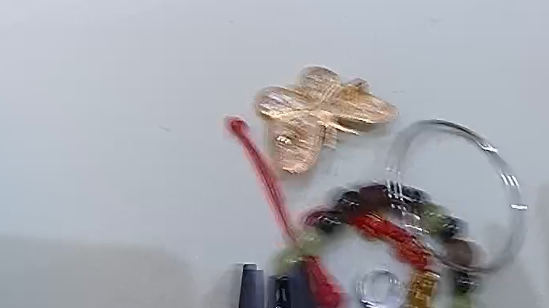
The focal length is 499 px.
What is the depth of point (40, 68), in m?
0.149
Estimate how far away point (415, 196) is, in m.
0.150
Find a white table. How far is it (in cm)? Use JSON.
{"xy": [67, 81], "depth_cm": 14.9}
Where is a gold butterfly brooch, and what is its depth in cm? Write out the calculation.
Pixel: (317, 116)
Edges: (297, 79), (338, 143)
Size in pixels = √((338 - 297)² + (143 - 79)²) = 76 px
True size ≈ 2.5 cm
Distance = focal length × true size / size in pixels = 499 × 2.5 / 76 = 16.4 cm
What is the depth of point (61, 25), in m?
0.157
